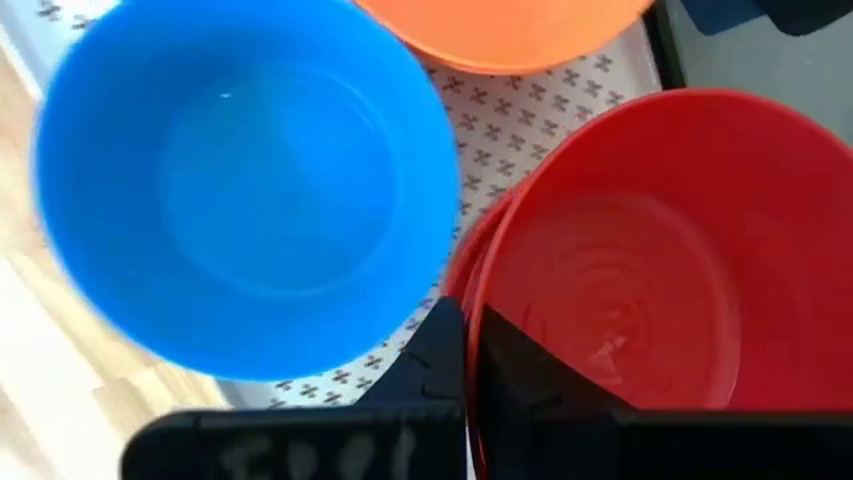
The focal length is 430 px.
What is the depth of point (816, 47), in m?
0.194
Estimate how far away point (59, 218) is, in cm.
12.2
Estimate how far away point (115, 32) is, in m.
0.118
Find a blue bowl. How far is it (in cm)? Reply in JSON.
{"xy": [247, 171], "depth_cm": 16.9}
